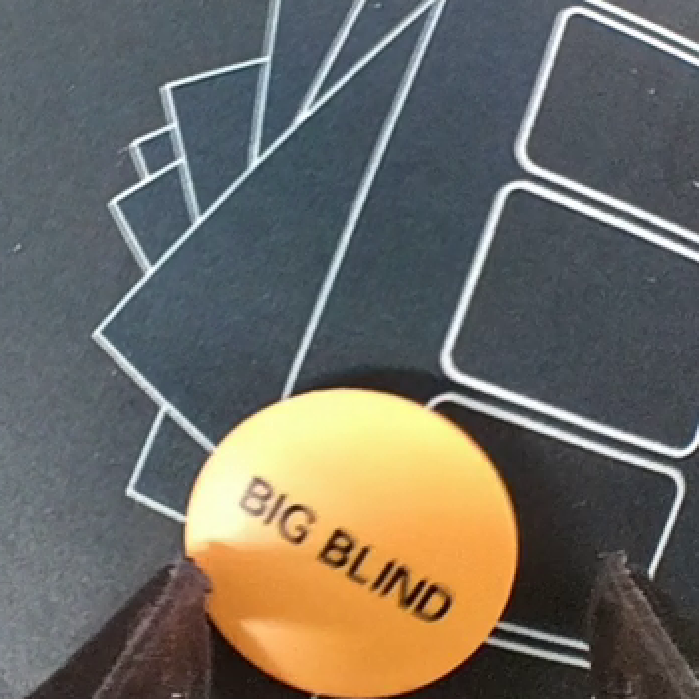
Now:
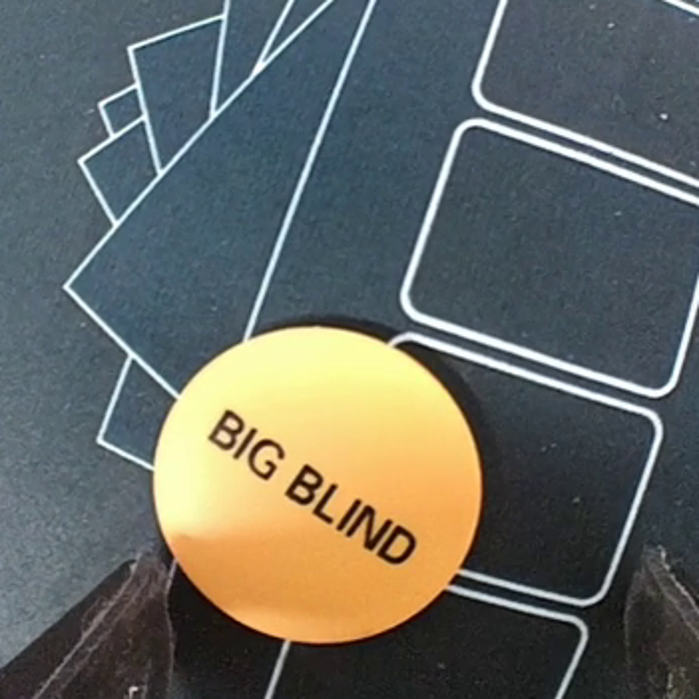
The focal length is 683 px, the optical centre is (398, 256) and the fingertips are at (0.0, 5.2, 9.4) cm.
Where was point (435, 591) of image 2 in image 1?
[472, 647]
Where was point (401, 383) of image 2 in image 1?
[438, 447]
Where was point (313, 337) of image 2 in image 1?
[352, 400]
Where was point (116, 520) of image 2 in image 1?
[145, 571]
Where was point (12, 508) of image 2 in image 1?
[35, 555]
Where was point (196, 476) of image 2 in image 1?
[228, 533]
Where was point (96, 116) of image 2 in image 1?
[129, 156]
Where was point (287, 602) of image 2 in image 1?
[317, 658]
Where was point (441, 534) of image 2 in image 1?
[477, 591]
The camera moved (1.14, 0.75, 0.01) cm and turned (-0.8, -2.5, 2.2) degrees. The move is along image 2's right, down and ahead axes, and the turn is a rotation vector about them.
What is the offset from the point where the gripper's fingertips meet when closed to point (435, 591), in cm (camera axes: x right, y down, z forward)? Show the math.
In image 1: (472, 647)
Lens distortion: too large to triangulate
Estimated depth ≈ 9.1 cm
Right of the camera ≈ 0.5 cm
Down from the camera ≈ 4.9 cm
Offset = (right, down, depth) - fingertips = (0.5, 4.9, 9.1) - (0.0, 5.2, 9.4) = (0.5, -0.3, -0.3) cm
Between the fingers? yes
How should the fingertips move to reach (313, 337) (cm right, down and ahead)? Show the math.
In image 1: (352, 400)
Lens distortion: small
Without the rotation = (352, 400) rotated by (0.8, 2.5, -2.2) degrees = (387, 391)
Shift in x = 387 - 313 = 74 px
Pixels from centre = 387 - 398 = -11 px
Depth = (focal length · move right - pixels from centre · move ahead) / shift = (683 · 1.14 - (-11) · 0.01) / 74 = (778.62 - (-0.11)) / 74 = 778.73 / 74 = 10.5 cm
Right of the camera = (x - centre x) · depth / focal length = (313 - 398) · 10.5 / 683 = -1.3 cm
Down from the camera = (y - centre y) · depth / focal length = (337 - 256) · 10.5 / 683 = 1.2 cm
Offset = (right, down, depth) - fingertips = (-1.3, 1.2, 10.5) - (0.0, 5.2, 9.4) = (-1.3, -4.0, 1.1) cm
Between the fingers? no
